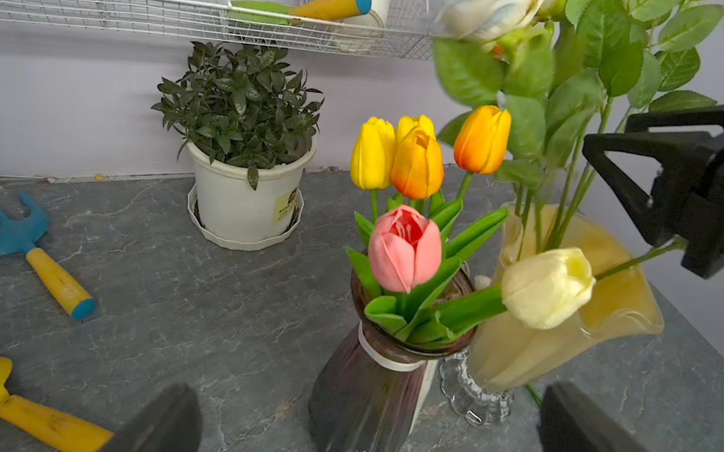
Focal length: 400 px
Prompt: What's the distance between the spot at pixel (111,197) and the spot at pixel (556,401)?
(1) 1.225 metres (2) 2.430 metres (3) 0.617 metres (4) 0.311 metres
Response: 3

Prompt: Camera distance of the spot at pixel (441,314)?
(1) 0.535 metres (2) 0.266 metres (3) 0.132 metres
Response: 2

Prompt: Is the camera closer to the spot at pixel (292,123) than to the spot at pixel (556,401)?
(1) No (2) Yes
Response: 1

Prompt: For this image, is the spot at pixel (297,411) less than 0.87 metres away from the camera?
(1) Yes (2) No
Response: 1

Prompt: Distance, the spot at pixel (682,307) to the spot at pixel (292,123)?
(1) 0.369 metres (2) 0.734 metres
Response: 2

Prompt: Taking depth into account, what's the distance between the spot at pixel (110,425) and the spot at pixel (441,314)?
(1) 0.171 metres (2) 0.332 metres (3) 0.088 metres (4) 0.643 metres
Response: 2

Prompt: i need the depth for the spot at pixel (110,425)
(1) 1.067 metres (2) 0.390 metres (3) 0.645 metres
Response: 2

